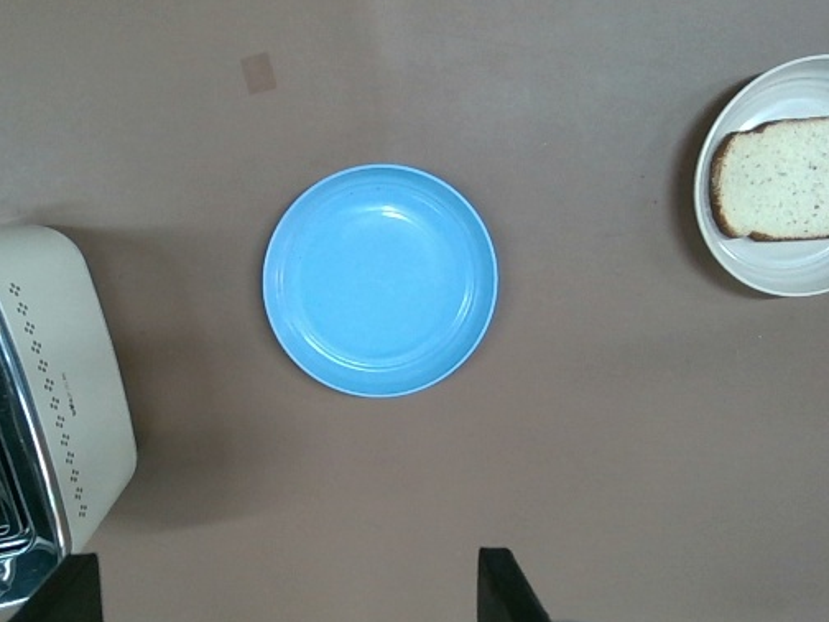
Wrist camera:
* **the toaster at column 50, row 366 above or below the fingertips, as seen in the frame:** Above
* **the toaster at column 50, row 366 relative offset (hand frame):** Left 18 cm, up 1 cm, forward 27 cm
